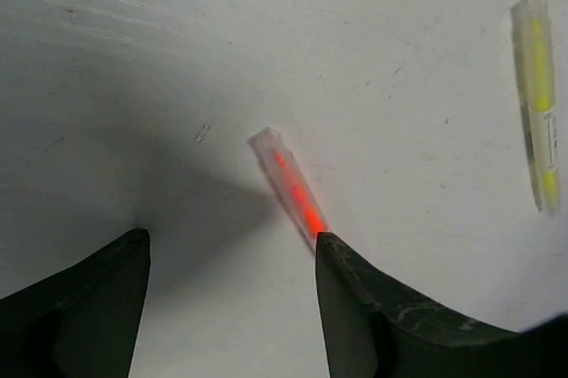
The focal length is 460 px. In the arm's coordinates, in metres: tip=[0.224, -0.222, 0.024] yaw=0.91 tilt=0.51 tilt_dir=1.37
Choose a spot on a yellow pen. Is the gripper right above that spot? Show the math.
Yellow pen: at (532, 17)
Where the gripper would land: (214, 217)
Error right in the picture: about 0.125 m
Error up in the picture: about 0.053 m
Picture right, in the arm's axes = (cos(yaw), sin(yaw)) = (cos(0.91), sin(0.91)) = (0.614, 0.790)
Picture up, in the arm's axes = (-sin(yaw), cos(yaw)) = (-0.790, 0.614)
Move = error right * picture right + error up * picture up = 0.125 * (0.614, 0.790) + 0.053 * (-0.790, 0.614) = (0.035, 0.131) m
New position = tip + move = (0.224, -0.222) + (0.035, 0.131) = (0.259, -0.091) m
Length of the move = sqrt(0.035^2 + 0.131^2) = 0.136 m
Lined up (within 0.02 m)? 0.136 >= 0.02, so no
